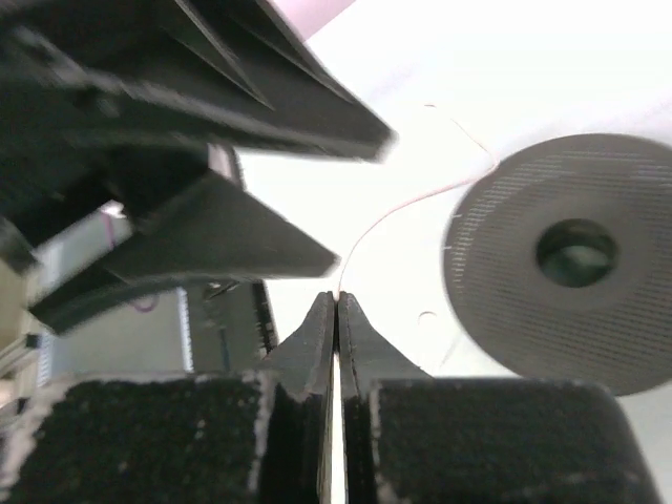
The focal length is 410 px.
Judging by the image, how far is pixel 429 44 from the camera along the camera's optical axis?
0.53m

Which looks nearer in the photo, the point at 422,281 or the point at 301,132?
the point at 301,132

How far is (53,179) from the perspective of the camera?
148 mm

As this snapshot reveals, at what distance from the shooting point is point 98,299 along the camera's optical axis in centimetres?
16.0

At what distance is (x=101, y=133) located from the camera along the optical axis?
10.7 cm

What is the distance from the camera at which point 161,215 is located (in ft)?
0.57

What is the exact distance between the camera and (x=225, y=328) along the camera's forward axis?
21.37 inches

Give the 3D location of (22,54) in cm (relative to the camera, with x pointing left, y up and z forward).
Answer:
(7.1, 4.5, 9.1)

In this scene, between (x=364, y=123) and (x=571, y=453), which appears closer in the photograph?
(x=571, y=453)

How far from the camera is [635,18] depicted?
1.314 feet

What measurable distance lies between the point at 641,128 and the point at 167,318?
62.2 centimetres

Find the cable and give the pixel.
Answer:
[431, 194]

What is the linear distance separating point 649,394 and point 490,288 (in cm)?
13.6

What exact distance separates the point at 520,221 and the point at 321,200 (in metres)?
0.27

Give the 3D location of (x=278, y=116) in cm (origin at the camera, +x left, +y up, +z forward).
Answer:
(1.7, 3.8, 11.2)

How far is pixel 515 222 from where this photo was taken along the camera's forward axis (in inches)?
12.94

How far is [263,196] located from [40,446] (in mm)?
581

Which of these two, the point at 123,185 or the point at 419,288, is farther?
the point at 419,288
